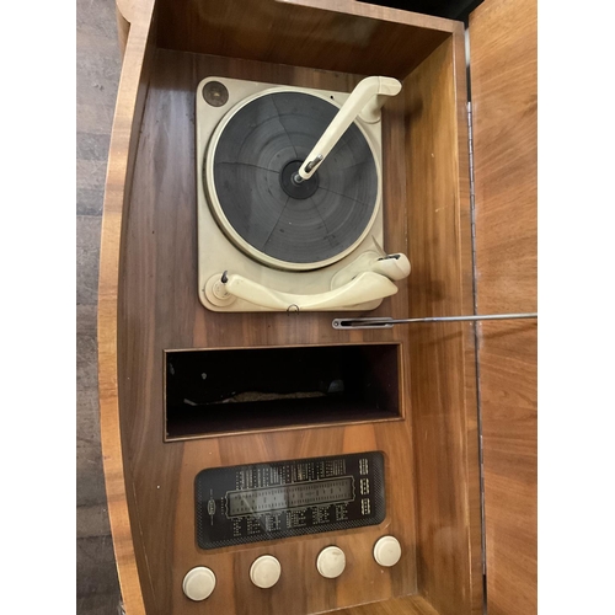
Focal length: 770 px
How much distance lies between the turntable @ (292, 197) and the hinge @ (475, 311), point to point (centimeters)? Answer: That's roughly 29.3 centimetres.
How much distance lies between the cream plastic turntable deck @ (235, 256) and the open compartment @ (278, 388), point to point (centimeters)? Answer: That's roughly 31.7 centimetres.
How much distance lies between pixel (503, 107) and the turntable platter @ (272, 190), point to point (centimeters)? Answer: That's roughly 32.0 centimetres.
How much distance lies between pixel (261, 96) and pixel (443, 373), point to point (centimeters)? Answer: That's roughly 45.2 centimetres.
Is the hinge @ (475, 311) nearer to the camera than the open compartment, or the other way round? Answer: Pretty sure it's the hinge.
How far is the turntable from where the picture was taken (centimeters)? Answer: It's roughly 106.0 centimetres from the lens.
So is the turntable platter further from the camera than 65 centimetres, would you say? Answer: Yep.
